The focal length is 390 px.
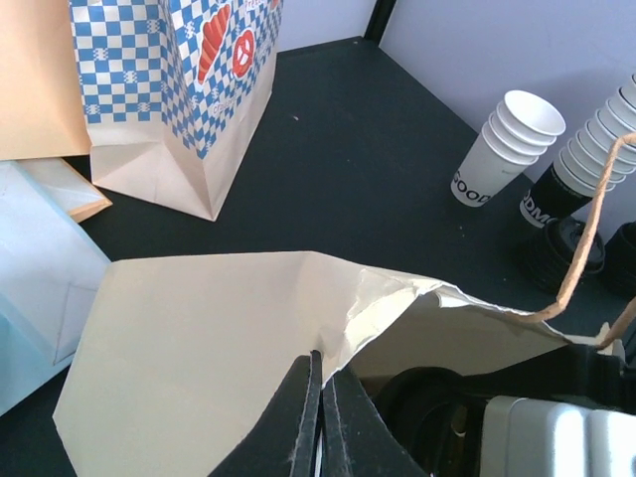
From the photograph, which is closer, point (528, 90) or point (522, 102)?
point (522, 102)

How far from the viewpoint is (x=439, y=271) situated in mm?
521

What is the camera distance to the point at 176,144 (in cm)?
41.6

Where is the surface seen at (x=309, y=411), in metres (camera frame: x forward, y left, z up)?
(0.067, 0.002, -0.030)

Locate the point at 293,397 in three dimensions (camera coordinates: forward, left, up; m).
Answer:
(0.069, 0.005, -0.028)

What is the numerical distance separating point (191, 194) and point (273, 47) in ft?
0.788

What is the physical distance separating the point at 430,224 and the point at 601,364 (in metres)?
0.427

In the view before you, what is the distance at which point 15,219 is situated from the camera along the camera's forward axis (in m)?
0.354

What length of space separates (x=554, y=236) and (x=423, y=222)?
0.560 ft

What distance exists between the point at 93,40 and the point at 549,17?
656mm

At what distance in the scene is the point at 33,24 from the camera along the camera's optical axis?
1.121ft

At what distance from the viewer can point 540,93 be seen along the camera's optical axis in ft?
2.194

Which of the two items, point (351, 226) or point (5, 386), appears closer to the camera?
point (5, 386)

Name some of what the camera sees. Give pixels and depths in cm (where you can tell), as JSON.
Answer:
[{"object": "cream paper bag", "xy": [200, 348]}, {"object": "pale blue bag", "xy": [30, 299], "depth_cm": 32.1}]

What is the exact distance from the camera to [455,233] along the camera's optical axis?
0.568 meters

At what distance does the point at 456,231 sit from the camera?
57.1cm

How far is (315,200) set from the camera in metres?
0.536

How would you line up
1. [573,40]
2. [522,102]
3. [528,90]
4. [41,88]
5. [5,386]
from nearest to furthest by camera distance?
[5,386] < [41,88] < [522,102] < [573,40] < [528,90]
